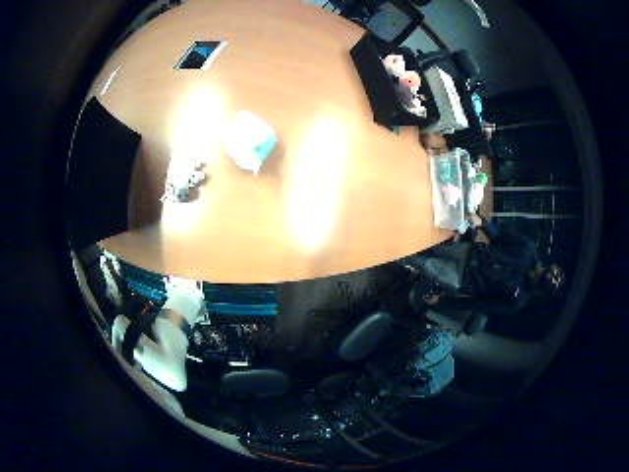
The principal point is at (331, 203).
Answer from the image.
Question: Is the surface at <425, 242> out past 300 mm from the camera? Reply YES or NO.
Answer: YES.

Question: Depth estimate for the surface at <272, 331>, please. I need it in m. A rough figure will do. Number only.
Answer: 0.91

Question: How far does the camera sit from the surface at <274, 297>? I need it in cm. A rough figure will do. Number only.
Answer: 41

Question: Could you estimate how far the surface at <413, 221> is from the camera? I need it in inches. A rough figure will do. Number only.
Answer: 26

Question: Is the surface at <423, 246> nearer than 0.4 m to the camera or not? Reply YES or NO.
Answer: NO.

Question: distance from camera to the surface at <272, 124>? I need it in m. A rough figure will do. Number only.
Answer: 0.36

